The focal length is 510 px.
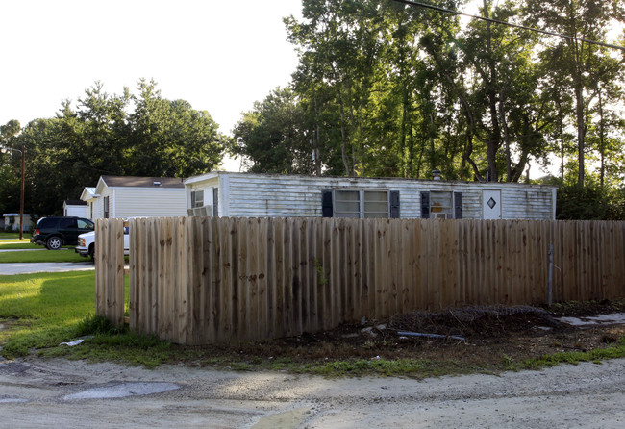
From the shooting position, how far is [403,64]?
102ft

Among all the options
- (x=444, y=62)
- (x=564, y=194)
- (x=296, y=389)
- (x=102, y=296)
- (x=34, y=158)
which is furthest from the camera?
(x=34, y=158)

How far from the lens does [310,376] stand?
5453mm

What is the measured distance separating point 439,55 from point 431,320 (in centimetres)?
2345

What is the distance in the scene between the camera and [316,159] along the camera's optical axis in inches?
1649

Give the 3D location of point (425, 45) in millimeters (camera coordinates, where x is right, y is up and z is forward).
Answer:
(6277, 9376, 28406)

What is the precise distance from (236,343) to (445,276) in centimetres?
400

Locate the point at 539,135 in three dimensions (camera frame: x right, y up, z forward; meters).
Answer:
(11.82, 4.12, 26.58)

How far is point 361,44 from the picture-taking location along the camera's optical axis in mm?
31594

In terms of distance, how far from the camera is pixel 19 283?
1237 centimetres

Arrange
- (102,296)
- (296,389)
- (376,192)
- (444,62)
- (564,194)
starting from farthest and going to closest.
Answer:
(444,62)
(564,194)
(376,192)
(102,296)
(296,389)

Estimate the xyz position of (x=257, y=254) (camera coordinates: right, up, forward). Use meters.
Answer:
(-0.75, -0.54, 6.98)

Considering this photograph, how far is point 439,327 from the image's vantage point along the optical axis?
7328mm

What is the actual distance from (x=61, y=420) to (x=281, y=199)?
10548 mm

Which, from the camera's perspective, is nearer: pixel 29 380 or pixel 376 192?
pixel 29 380

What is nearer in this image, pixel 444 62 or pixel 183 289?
pixel 183 289

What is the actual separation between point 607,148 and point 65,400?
32016mm

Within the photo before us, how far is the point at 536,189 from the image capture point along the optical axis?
1770 centimetres

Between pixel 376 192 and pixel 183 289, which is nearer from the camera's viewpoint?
pixel 183 289

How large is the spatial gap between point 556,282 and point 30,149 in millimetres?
63399

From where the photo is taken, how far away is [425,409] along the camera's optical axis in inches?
178

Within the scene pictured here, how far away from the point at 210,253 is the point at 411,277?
3.52m

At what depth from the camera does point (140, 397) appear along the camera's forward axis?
4.88 m
